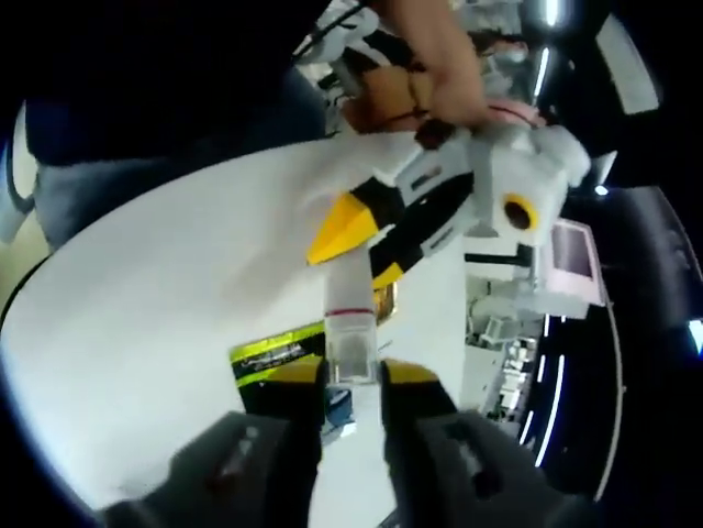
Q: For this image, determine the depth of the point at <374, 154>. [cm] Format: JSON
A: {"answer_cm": 22.9}
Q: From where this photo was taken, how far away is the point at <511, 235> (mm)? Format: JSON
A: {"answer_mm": 133}
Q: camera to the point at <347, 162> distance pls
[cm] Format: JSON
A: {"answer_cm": 20.2}
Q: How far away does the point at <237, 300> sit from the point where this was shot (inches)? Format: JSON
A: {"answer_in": 5.4}
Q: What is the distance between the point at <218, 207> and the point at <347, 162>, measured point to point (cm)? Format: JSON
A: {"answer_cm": 12.6}
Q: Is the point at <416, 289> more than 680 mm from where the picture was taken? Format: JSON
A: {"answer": false}
